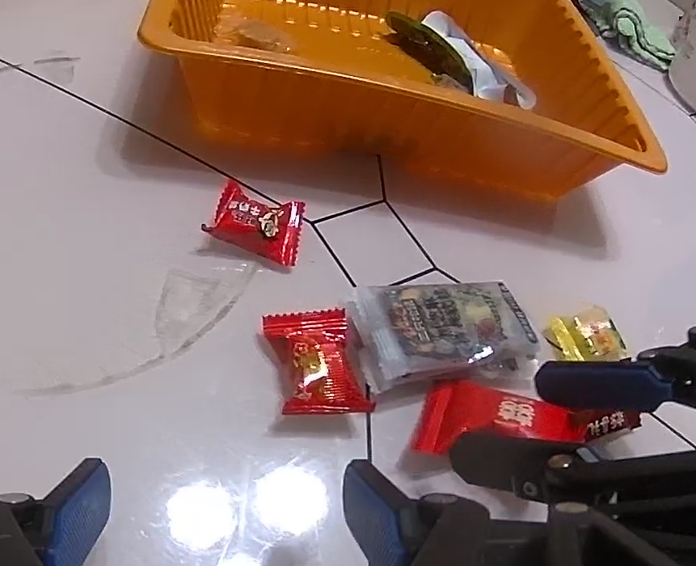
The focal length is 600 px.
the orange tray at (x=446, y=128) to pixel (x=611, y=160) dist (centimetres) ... 9.8
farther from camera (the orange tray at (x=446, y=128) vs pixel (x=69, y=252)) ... orange tray at (x=446, y=128)
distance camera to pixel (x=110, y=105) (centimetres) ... 29.9
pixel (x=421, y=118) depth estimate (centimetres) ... 28.6
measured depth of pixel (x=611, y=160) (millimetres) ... 307
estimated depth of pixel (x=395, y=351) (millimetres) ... 231
